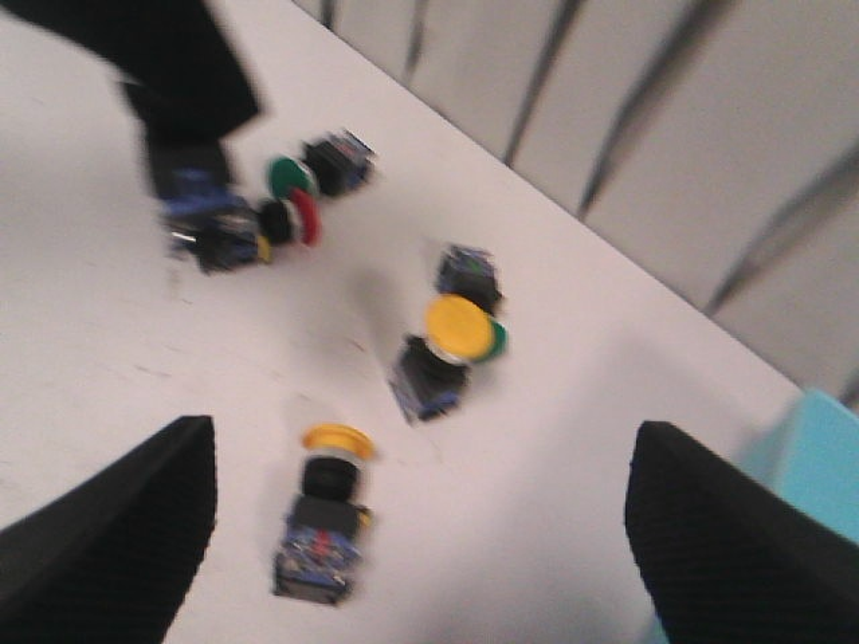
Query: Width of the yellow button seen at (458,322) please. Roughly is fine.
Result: 4 centimeters
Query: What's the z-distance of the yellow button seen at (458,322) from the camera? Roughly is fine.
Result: 35 centimeters
